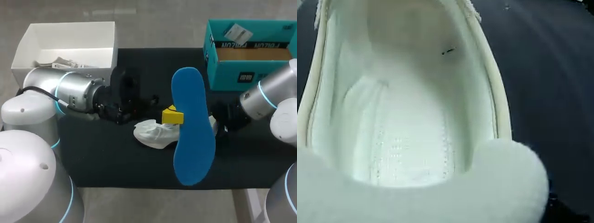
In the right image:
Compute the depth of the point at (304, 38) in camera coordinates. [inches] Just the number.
7.2
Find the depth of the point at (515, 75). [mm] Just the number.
186
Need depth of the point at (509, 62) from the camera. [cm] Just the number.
19.5
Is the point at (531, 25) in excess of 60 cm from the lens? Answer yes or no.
no
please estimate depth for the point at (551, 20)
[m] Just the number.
0.277
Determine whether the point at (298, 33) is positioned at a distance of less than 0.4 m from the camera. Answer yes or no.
yes
